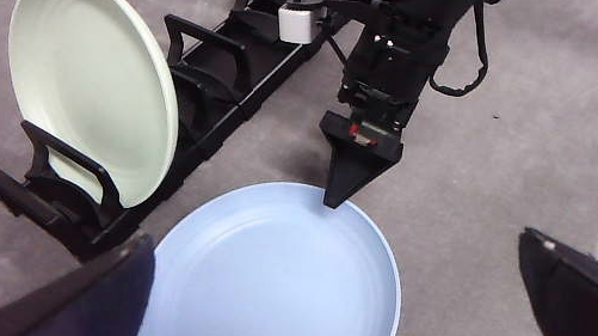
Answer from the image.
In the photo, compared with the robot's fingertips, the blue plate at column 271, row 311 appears lower.
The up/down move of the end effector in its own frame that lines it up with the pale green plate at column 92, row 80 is 4.5 centimeters down.
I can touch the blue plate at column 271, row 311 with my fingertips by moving 5.2 centimeters to the left, 20.2 centimeters down and 23.5 centimeters forward.
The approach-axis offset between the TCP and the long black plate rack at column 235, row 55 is 40.6 centimeters.
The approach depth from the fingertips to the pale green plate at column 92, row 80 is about 34.4 centimeters.
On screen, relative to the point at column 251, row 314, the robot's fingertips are higher.
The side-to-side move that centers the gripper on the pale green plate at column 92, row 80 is 21.3 centimeters to the left.
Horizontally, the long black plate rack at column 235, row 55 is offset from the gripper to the left.
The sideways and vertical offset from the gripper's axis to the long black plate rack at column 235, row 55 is 10.0 centimeters to the left and 3.6 centimeters down.
